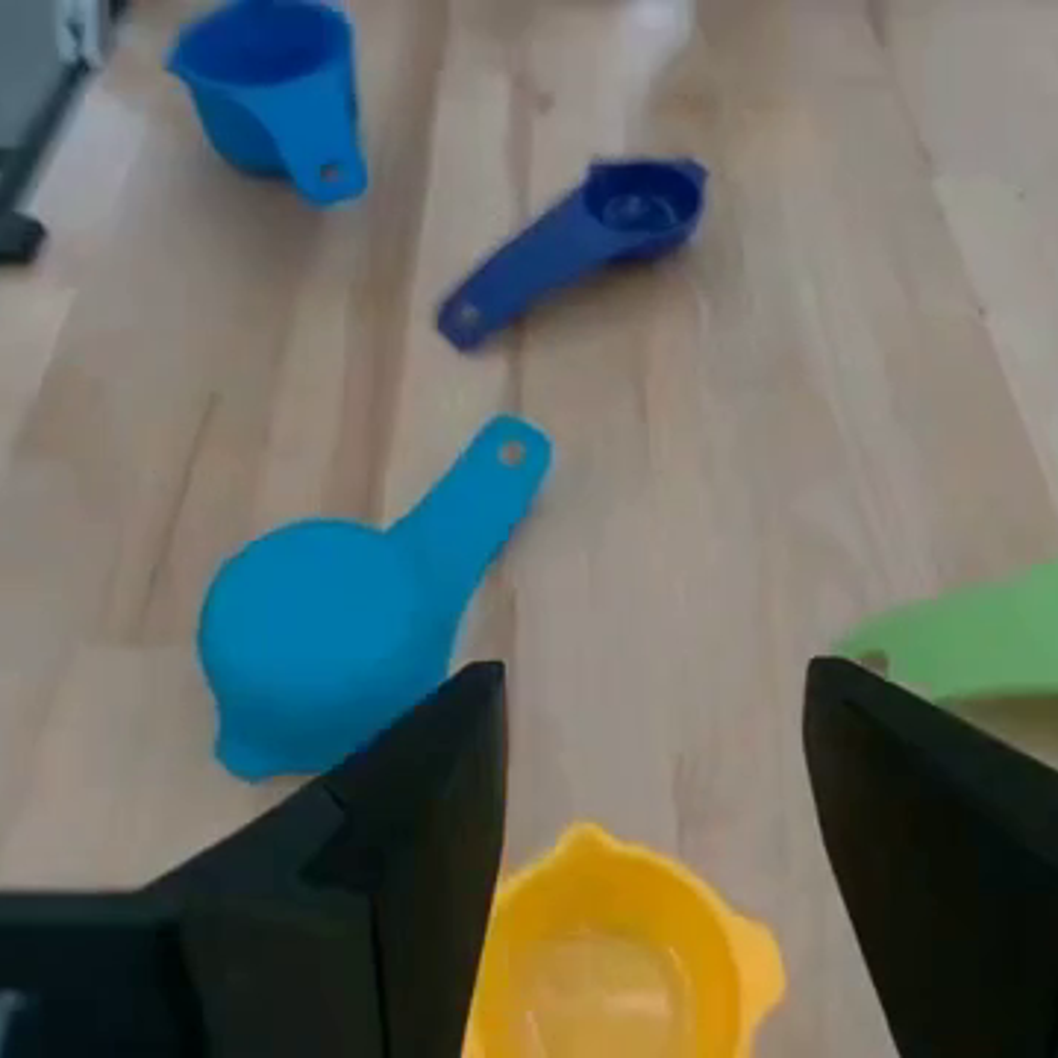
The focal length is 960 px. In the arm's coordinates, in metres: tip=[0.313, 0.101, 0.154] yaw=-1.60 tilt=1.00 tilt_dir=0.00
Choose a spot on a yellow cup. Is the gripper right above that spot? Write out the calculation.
Yellow cup: at (630, 971)
Where the gripper would land: (634, 984)
Offset right in the picture ≈ -0.001 m
Offset up in the picture ≈ 0.003 m
Picture right, in the arm's axes = (cos(yaw), sin(yaw)) = (cos(-1.60), sin(-1.60)) = (-0.029, -1.000)
Picture up, in the arm's axes = (-sin(yaw), cos(yaw)) = (1.000, -0.029)
Move = offset right · picture right + offset up · picture up = -0.001 · (-0.029, -1.000) + 0.003 · (1.000, -0.029) = (0.003, 0.001) m
New position = tip + move = (0.313, 0.101) + (0.003, 0.001) = (0.316, 0.102) m
Length of the move = √(0.003² + 0.001²) = 0.003 m
Lined up (within 0.02 m)? 0.003 < 0.02, so yes
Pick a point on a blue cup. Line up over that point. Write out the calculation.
Blue cup: at (265, 57)
Where the gripper would land: (634, 984)
Offset right in the picture ≈ -0.151 m
Offset up in the picture ≈ 0.385 m
Picture right, in the arm's axes = (cos(yaw), sin(yaw)) = (cos(-1.60), sin(-1.60)) = (-0.029, -1.000)
Picture up, in the arm's axes = (-sin(yaw), cos(yaw)) = (1.000, -0.029)
Move = offset right · picture right + offset up · picture up = -0.151 · (-0.029, -1.000) + 0.385 · (1.000, -0.029) = (0.389, 0.140) m
New position = tip + move = (0.313, 0.101) + (0.389, 0.140) = (0.702, 0.241) m
Length of the move = √(0.389² + 0.140²) = 0.413 m
Lined up before moving (within 0.02 m)? 0.413 ≥ 0.02, so no
